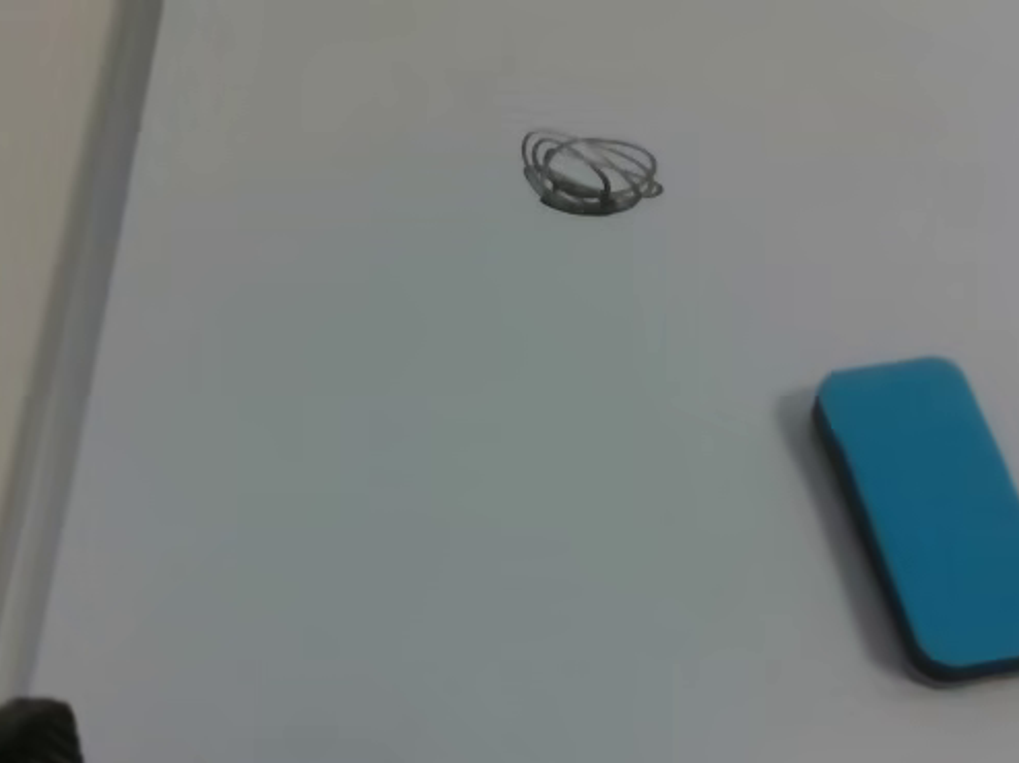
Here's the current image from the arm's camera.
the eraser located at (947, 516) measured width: 5.9 cm
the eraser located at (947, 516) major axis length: 13.0 cm
